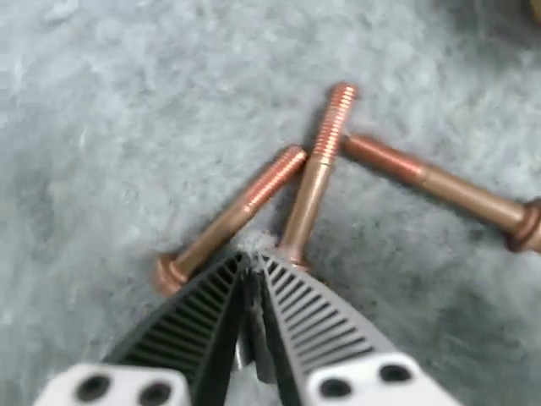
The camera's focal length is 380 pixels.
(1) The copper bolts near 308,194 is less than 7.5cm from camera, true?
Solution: no
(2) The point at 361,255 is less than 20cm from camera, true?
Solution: yes
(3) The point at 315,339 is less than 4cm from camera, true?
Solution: no
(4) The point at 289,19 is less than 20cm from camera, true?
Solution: yes
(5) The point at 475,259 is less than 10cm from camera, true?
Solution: no
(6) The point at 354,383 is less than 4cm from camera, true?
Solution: no
